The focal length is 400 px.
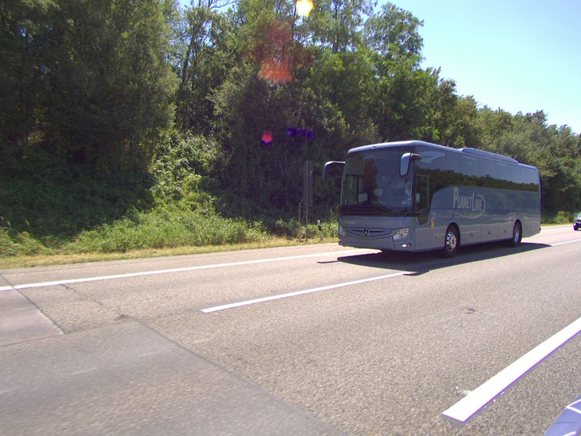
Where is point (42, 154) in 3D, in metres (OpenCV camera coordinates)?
(-10.54, -2.58, 16.21)

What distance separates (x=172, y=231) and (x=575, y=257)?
13637 millimetres

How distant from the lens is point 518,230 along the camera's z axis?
1758 centimetres

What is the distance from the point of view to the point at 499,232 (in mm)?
15643

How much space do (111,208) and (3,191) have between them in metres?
3.83

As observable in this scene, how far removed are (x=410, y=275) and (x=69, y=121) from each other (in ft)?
50.3

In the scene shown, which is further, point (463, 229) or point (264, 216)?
point (264, 216)

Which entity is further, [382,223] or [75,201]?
[75,201]

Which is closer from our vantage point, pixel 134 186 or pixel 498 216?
pixel 498 216

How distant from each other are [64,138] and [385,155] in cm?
1398

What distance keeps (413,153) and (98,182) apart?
1413cm

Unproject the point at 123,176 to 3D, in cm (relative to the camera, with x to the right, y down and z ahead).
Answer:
(-792, -186, 1836)

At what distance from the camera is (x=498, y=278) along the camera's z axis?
9041 mm

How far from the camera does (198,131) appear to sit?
25952mm

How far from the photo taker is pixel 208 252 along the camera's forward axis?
13.3m

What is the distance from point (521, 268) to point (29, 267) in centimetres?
1236

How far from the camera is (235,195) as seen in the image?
71.5ft

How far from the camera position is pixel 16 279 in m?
7.89

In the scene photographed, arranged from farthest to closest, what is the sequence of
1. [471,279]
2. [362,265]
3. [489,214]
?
1. [489,214]
2. [362,265]
3. [471,279]

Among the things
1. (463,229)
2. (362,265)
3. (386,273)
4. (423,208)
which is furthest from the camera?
(463,229)

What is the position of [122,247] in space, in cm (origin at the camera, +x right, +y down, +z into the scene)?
(-602, 102, 1400)

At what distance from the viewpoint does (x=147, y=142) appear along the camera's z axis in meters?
20.1

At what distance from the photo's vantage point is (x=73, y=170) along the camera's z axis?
17509 millimetres
